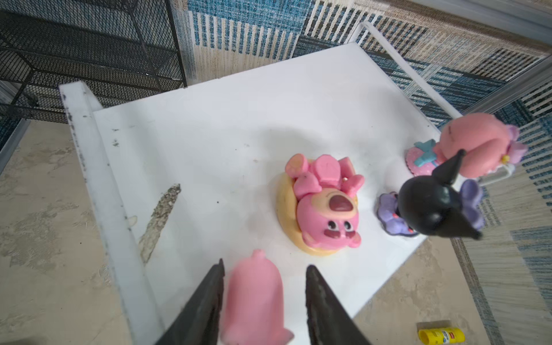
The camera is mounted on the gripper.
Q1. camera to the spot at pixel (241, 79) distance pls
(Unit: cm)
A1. 18.2 cm.

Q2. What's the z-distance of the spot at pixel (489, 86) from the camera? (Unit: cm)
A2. 50.0 cm.

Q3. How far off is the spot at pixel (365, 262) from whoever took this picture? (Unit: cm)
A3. 13.4 cm.

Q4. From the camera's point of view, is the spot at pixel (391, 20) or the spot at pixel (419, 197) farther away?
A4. The spot at pixel (391, 20).

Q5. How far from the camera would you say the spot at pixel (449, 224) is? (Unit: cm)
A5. 10.6 cm.

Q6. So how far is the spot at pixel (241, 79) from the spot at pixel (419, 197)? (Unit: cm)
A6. 16.4 cm.

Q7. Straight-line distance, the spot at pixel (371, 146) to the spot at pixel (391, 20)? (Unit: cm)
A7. 33.9 cm.

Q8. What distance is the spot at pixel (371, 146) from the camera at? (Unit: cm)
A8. 18.0 cm.

